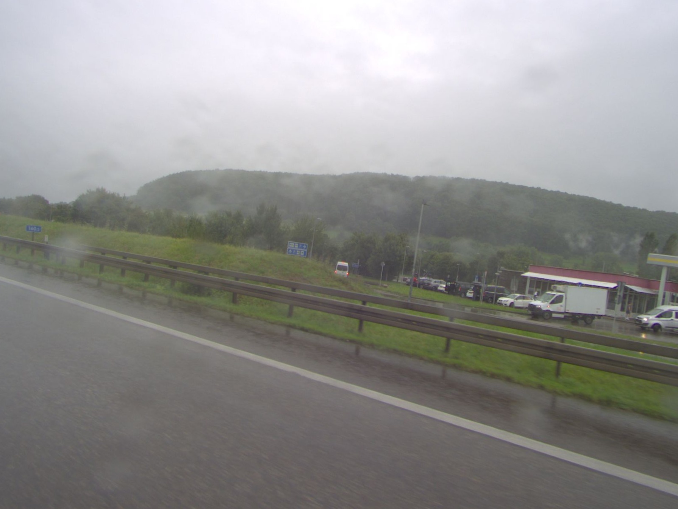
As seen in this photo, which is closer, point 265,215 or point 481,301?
point 481,301

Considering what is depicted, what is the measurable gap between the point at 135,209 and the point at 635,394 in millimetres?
80994

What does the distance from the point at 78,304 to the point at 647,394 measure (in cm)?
1129

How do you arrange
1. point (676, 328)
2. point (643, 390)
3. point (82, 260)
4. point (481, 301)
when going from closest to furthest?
point (643, 390) < point (82, 260) < point (676, 328) < point (481, 301)

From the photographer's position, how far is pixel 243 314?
33.5ft

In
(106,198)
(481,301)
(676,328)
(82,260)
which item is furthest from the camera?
(106,198)

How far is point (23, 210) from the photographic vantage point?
17.6 meters

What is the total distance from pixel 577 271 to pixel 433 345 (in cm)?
4701

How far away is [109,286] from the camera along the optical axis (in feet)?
43.2

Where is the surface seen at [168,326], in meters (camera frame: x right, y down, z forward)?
(-3.08, 1.26, 7.59)

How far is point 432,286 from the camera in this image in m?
53.6

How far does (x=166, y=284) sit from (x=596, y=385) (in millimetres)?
11711

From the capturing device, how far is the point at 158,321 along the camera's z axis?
7.88 m

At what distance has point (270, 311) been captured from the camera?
1070 cm

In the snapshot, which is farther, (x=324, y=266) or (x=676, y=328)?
(x=676, y=328)

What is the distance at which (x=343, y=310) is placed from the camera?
9288 mm

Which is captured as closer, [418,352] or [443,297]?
[418,352]

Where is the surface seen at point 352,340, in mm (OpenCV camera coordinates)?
(276, 1706, 8582)

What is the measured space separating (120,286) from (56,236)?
1266cm

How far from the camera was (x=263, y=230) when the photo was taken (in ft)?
198

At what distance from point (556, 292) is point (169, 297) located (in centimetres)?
3274

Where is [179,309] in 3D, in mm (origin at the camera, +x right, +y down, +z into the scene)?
(-4607, 1524, 12145)

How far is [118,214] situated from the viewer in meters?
69.6
